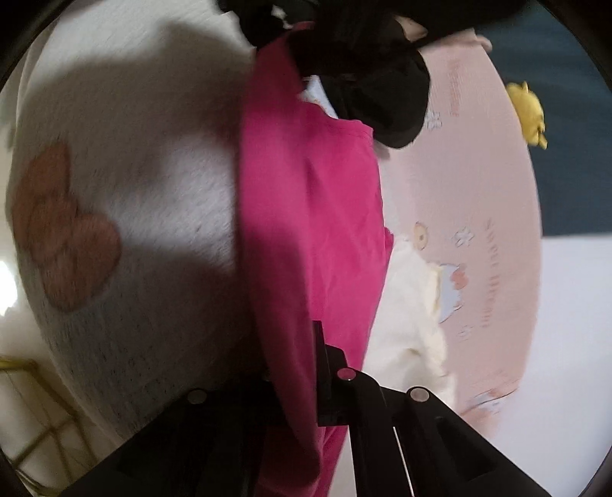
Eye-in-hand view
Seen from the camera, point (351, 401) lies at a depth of 6.9 cm.
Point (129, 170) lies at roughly 5.0 cm from the camera.
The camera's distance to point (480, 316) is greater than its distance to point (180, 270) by 49.5 cm.
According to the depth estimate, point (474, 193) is 45.5 cm from the camera.
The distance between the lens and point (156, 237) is 6.1 cm.
